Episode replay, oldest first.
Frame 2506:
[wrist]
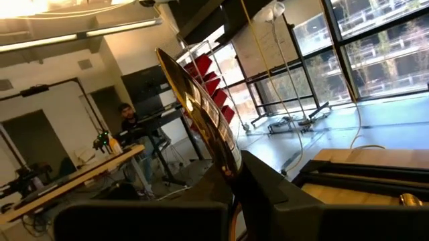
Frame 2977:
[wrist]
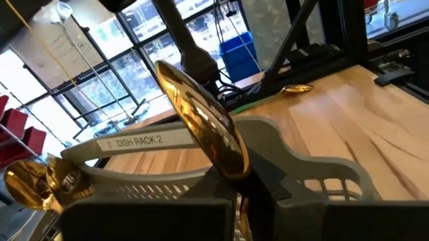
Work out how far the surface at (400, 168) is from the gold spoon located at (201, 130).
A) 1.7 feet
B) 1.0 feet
B) 1.0 feet
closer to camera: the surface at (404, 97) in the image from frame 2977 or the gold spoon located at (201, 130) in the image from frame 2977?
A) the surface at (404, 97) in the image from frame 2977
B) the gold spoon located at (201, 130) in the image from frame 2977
B) the gold spoon located at (201, 130) in the image from frame 2977
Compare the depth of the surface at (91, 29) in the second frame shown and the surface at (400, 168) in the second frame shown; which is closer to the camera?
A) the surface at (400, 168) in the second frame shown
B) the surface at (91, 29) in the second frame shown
A) the surface at (400, 168) in the second frame shown
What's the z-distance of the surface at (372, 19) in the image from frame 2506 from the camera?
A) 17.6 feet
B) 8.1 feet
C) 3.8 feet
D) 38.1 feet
B) 8.1 feet
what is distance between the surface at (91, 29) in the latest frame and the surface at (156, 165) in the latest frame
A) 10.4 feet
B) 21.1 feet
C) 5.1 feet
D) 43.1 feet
A) 10.4 feet
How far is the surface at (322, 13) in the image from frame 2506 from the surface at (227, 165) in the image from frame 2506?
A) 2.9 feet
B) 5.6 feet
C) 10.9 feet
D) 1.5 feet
C) 10.9 feet
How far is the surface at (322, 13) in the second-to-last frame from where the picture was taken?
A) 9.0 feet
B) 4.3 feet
A) 9.0 feet
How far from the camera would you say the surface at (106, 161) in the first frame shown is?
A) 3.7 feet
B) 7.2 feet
B) 7.2 feet
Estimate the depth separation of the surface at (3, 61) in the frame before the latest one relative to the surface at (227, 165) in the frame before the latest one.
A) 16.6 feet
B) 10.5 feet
B) 10.5 feet
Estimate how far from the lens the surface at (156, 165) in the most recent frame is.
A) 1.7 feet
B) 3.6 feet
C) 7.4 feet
A) 1.7 feet
